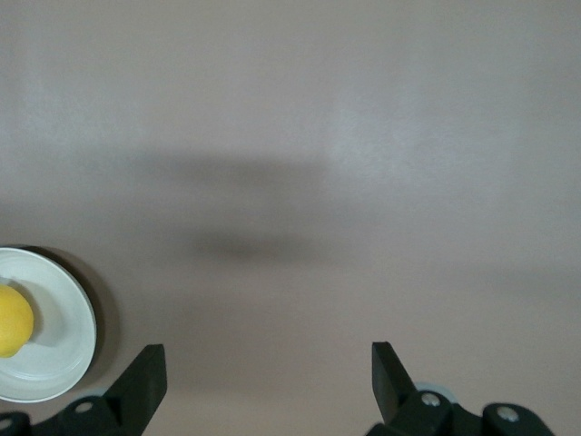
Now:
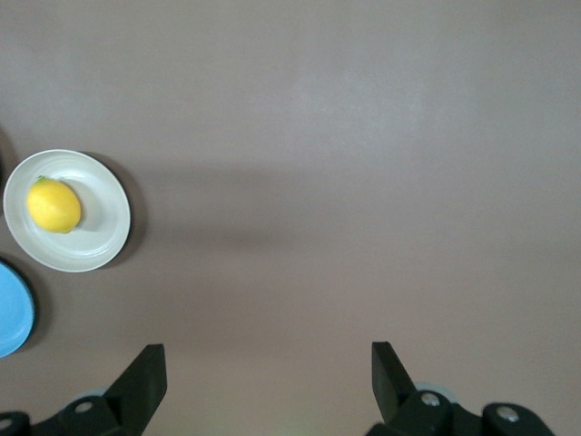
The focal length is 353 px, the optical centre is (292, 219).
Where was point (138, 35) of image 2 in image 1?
[119, 105]
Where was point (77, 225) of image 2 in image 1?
[30, 340]
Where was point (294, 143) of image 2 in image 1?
[321, 255]
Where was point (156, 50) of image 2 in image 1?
[142, 125]
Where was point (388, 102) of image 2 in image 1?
[456, 209]
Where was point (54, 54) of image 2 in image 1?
[12, 125]
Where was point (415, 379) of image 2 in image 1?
on the gripper
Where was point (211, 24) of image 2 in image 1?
[217, 95]
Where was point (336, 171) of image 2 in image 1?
[376, 295]
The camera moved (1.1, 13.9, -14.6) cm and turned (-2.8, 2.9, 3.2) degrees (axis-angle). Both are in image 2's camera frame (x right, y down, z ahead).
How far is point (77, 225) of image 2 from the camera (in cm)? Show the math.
Match in image 1: (30, 340)
Lens distortion: small
Without the rotation = (30, 340) rotated by (2.8, -2.9, -3.2) degrees = (13, 341)
Disparity in y = 341 - 225 = 116 px
Pixels from centre = 341 - 219 = 122 px
Depth = (focal length × move down - pixels from centre × move ahead) / disparity = (353 × 13.9 - 122 × (-14.6)) / 116 = (4906.7 - (-1781.2)) / 116 = 6687.9 / 116 = 57.7 cm
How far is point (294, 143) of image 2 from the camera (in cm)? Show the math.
Match in image 1: (321, 255)
Lens distortion: small
Without the rotation = (321, 255) rotated by (2.8, -2.9, -3.2) degrees = (304, 236)
Disparity in y = 236 - 143 = 93 px
Pixels from centre = 236 - 219 = 17 px
Depth = (focal length × move down - pixels from centre × move ahead) / disparity = (353 × 13.9 - 17 × (-14.6)) / 93 = (4906.7 - (-248.2)) / 93 = 5154.9 / 93 = 55.4 cm
